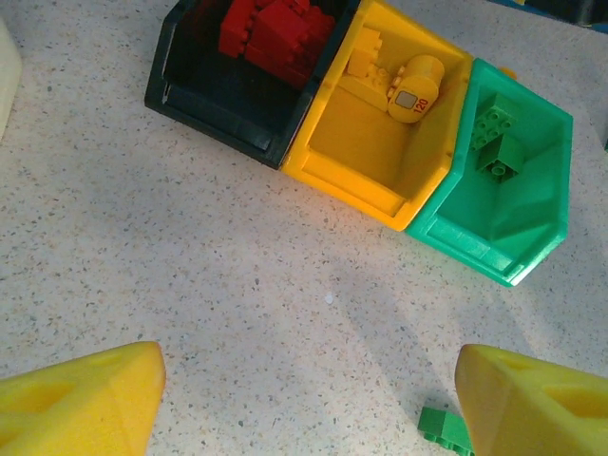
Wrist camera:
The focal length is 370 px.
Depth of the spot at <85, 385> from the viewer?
Depth: 6.8 cm.

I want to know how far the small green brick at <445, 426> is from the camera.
28.0 cm or so.

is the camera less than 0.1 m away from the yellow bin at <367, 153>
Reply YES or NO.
NO

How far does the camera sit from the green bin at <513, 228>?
Roughly 36.1 cm from the viewpoint.

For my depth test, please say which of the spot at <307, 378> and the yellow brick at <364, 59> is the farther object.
The farther one is the yellow brick at <364, 59>.

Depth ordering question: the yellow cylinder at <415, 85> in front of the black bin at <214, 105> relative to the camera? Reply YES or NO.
NO

